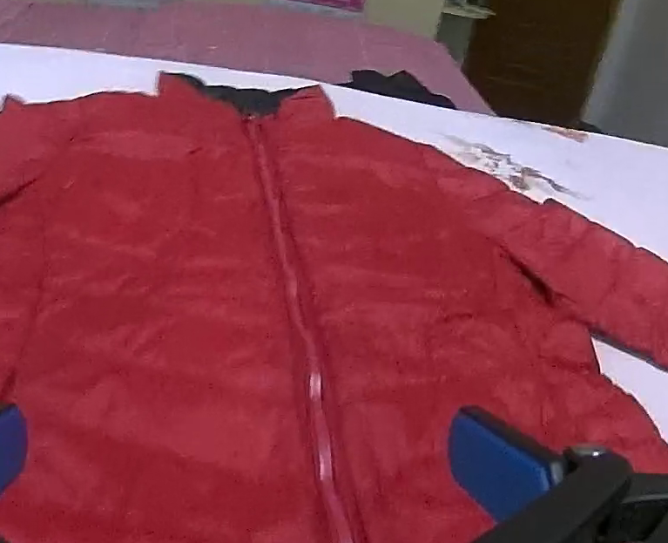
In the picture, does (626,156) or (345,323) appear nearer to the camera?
(345,323)

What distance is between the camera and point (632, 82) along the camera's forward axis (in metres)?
3.205

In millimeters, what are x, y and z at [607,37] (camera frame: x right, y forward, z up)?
(1599, 3239, 1292)

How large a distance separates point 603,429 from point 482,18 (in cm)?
310.7

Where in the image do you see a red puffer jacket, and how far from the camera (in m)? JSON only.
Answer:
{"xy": [257, 310], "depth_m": 0.363}

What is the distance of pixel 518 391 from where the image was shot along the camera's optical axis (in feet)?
1.172

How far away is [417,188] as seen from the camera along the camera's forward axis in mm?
548

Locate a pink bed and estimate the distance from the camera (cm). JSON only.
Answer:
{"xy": [170, 31], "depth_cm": 169.4}

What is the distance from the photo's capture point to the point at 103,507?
0.771 ft

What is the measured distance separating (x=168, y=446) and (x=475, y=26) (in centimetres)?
321.8

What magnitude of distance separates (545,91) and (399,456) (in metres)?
3.468

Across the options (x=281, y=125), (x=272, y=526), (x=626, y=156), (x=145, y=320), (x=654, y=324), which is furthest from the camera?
(x=626, y=156)

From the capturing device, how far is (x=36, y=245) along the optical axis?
366mm

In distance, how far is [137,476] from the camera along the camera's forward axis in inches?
9.94

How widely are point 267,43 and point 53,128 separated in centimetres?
140.5

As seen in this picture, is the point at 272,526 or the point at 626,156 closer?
the point at 272,526

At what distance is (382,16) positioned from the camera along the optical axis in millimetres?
2622

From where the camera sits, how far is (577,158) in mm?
750

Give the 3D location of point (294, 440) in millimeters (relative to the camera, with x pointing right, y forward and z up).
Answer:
(-17, 289, -78)
